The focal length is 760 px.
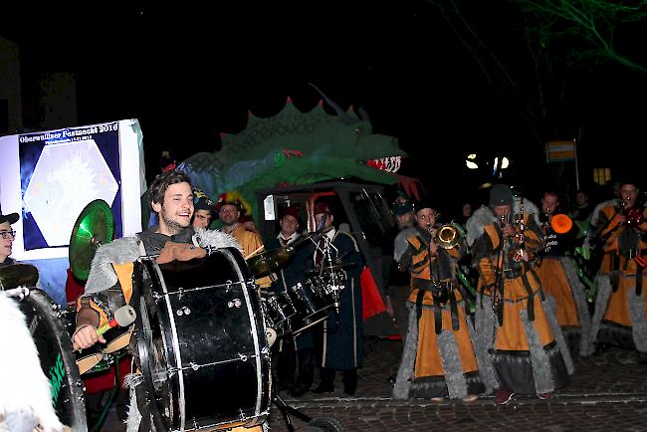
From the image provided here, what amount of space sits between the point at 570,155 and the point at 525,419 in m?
10.1

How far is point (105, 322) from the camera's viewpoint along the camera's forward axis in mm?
3906

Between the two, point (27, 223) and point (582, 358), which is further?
point (582, 358)

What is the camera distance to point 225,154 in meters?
13.9

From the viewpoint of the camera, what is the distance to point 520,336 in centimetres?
691

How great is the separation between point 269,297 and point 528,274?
3.19 metres

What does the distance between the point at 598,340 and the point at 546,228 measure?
1431 millimetres

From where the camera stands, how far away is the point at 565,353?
24.1 ft

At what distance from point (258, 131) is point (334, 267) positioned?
9.18 m

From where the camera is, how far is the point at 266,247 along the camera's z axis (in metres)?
8.95

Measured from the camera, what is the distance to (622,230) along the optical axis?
8641mm

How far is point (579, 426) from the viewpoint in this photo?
6152mm

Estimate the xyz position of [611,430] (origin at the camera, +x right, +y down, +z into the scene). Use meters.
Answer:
(2.26, 1.68, 5.98)

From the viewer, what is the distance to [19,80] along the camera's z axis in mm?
12602

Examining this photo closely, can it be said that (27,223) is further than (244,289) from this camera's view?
Yes

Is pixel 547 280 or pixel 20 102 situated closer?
pixel 547 280

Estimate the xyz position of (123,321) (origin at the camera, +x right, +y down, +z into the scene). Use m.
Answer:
(-0.95, 0.50, 3.61)

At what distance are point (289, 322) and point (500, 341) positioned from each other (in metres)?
2.92

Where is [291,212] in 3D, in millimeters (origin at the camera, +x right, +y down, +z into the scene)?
(-384, -41, 9047)

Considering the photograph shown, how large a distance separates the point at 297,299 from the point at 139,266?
184 cm

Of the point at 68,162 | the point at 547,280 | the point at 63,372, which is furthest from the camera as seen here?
the point at 547,280

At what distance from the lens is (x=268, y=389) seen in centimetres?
360

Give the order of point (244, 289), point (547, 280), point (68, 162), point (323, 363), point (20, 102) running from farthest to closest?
point (20, 102), point (547, 280), point (323, 363), point (68, 162), point (244, 289)
